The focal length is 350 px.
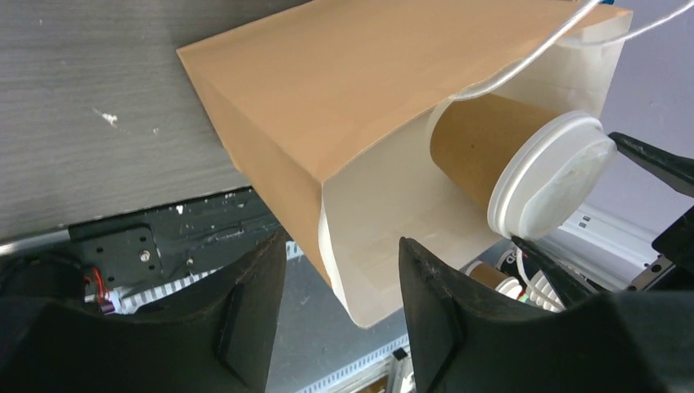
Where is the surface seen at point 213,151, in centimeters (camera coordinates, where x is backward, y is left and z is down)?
(-38.9, 14.7, -5.2)

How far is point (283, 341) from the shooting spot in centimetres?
59.6

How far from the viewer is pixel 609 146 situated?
202 millimetres

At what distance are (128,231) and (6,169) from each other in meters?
0.111

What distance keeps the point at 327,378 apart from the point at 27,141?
25.21 inches

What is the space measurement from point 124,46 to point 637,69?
0.801 m

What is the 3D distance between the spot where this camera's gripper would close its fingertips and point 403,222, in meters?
0.129

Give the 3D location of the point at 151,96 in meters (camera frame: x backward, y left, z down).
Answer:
(-0.332, 0.185, -0.097)

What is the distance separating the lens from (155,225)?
0.390 meters

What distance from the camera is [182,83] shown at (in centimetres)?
34.2

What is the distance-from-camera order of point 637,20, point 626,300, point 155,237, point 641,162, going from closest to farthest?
1. point 626,300
2. point 641,162
3. point 155,237
4. point 637,20

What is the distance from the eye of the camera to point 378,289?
0.769ft

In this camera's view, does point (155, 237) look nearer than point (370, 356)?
Yes

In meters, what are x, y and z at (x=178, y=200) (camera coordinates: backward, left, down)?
(-0.392, 0.188, 0.001)

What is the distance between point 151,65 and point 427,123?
0.254 meters

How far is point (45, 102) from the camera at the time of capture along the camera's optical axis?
29.3cm

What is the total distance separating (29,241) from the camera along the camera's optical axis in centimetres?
33.3

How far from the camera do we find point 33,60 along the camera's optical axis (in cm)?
27.8

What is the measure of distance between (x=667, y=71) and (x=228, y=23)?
0.717 m

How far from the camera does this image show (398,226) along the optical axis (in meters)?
0.269

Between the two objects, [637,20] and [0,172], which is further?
[637,20]

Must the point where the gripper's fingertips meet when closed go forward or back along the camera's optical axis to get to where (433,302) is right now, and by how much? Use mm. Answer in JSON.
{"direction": "back", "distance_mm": 62}

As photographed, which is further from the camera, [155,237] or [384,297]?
[155,237]

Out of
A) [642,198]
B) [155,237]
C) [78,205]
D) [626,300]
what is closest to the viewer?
[626,300]

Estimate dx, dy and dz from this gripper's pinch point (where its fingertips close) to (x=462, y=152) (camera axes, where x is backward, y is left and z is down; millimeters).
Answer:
(-84, -79, -48)

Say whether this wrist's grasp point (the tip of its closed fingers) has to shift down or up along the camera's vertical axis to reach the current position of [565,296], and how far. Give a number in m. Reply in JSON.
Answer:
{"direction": "down", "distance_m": 0.043}

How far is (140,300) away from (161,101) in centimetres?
24.1
